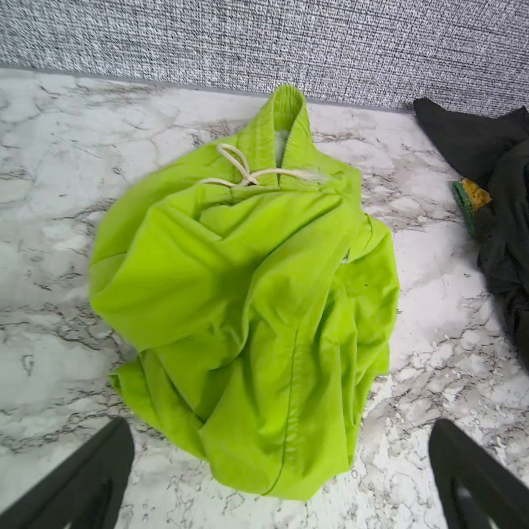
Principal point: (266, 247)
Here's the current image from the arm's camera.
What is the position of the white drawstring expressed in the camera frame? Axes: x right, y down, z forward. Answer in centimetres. (-3.5, -8.6, 32.3)
